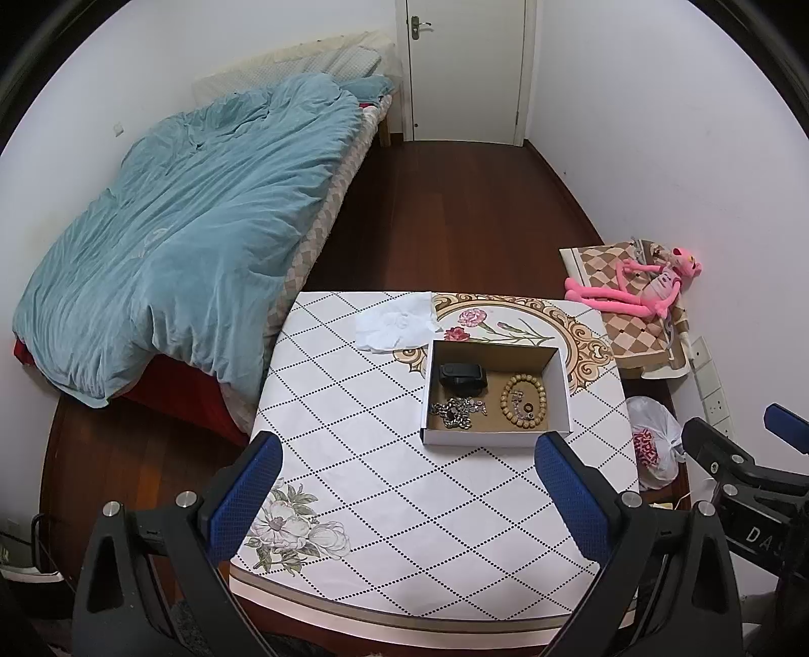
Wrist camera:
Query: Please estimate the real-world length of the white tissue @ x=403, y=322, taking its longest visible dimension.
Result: approximately 5.2 inches
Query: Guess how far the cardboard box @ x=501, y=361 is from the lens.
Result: approximately 16.5 inches
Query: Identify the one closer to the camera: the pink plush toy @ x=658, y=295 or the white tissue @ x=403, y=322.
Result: the white tissue
